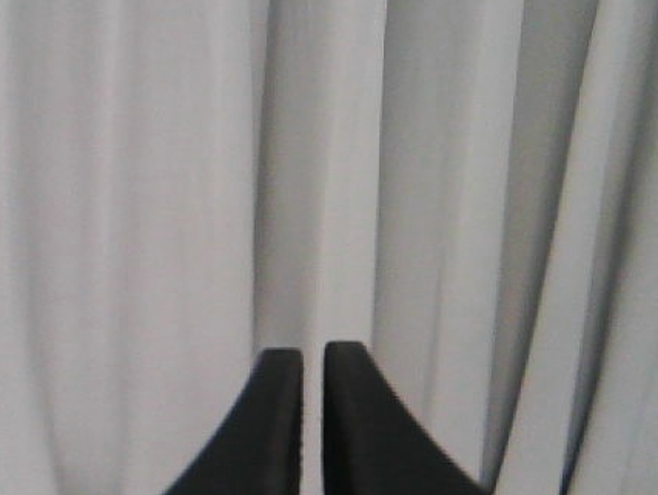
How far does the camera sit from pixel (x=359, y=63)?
23.1 in
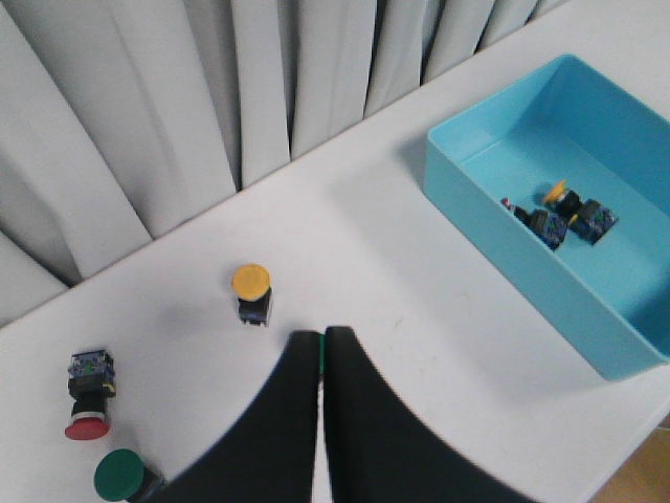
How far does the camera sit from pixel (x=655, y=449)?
47.6 in
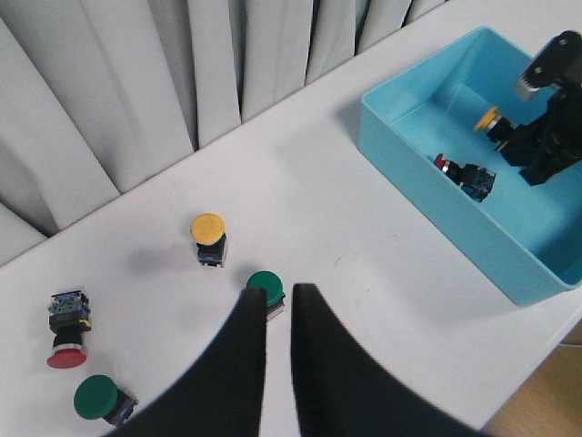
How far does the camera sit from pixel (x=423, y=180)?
21.4 in
